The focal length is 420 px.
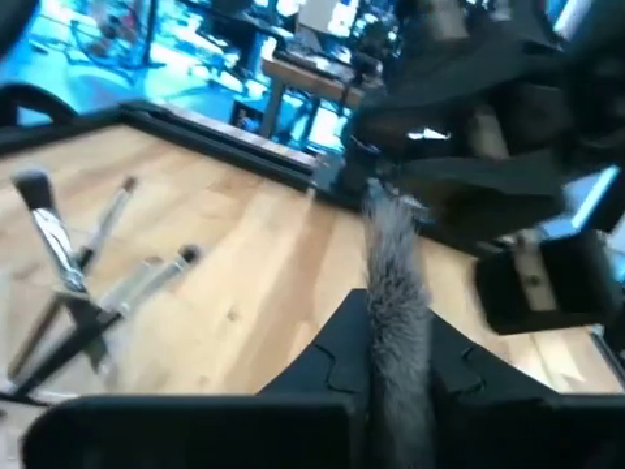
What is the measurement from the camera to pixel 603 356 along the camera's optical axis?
1.624 feet

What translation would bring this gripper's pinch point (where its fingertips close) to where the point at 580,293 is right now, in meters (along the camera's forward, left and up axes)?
(0.055, -0.091, -0.004)

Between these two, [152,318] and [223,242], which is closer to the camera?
[152,318]

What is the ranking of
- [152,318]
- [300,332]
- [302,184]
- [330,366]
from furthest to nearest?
[302,184], [300,332], [152,318], [330,366]

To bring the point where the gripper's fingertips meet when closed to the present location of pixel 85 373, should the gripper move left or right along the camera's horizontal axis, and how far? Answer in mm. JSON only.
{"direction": "left", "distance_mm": 164}

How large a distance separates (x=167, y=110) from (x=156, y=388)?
0.582 m

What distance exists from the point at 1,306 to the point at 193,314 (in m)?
0.129

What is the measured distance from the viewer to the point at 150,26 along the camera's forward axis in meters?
3.773

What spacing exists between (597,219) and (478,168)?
1.764 ft

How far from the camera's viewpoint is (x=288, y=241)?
51.4cm

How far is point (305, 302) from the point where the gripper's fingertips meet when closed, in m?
0.312

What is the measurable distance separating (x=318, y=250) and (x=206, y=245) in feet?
0.443

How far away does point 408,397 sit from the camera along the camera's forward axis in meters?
0.066

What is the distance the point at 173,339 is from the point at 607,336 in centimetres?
66.5

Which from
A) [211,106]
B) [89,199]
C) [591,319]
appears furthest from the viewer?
[211,106]

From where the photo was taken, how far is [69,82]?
10.897 ft

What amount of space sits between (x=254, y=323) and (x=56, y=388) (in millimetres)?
150

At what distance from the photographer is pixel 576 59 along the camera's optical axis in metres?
0.165

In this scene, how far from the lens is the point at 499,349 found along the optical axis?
44.3 cm

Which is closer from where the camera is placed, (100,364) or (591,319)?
(591,319)

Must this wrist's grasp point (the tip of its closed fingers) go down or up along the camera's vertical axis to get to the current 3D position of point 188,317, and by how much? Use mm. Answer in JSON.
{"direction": "down", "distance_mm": 48}

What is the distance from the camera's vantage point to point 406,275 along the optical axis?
87 mm

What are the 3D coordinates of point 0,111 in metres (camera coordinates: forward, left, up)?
(0.561, 0.393, 0.155)

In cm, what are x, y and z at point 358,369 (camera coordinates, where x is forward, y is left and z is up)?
(6.5, -0.7, -2.1)

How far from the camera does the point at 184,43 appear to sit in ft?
12.312

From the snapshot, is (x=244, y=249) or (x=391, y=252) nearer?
(x=391, y=252)

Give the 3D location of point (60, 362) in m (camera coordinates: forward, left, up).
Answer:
(0.214, 0.123, -0.063)
